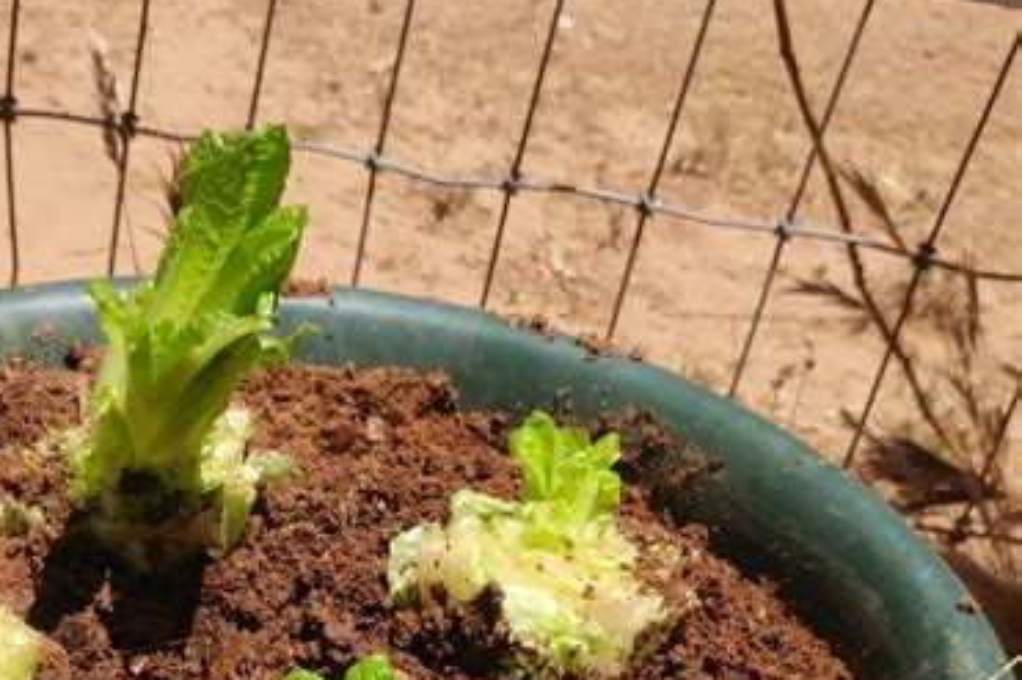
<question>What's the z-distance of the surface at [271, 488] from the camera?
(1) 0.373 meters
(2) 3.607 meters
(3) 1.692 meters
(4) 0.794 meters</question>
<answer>4</answer>
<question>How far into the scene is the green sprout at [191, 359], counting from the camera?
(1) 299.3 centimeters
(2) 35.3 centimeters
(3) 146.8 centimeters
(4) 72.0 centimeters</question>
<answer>4</answer>
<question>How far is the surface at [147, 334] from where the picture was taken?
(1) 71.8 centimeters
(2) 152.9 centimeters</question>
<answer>1</answer>
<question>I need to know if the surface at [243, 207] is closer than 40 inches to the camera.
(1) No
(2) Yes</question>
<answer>2</answer>
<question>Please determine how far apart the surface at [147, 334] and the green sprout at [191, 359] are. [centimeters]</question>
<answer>1.3 centimeters</answer>
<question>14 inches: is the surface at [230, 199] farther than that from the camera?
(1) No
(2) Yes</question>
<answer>2</answer>
